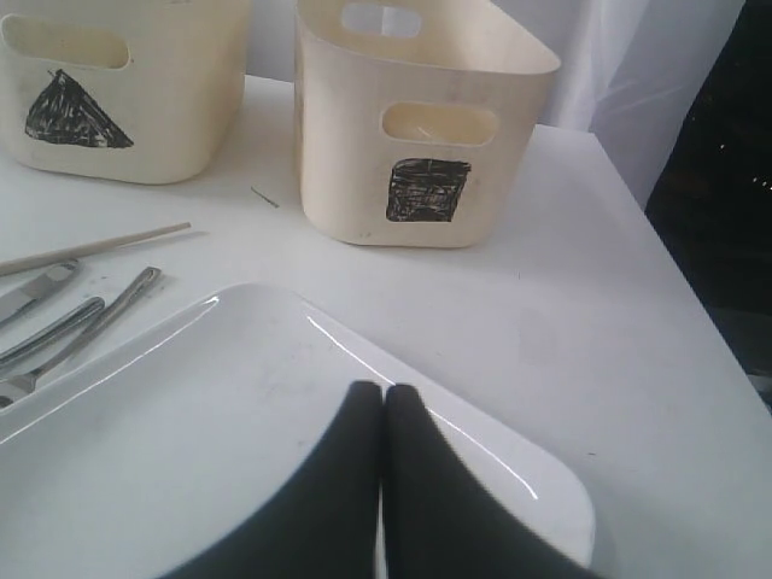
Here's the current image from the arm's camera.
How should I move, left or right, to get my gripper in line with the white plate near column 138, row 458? left
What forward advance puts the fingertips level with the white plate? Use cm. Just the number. 12.0
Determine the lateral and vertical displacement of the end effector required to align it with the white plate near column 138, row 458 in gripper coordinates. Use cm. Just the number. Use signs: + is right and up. (-10.8, -10.1)
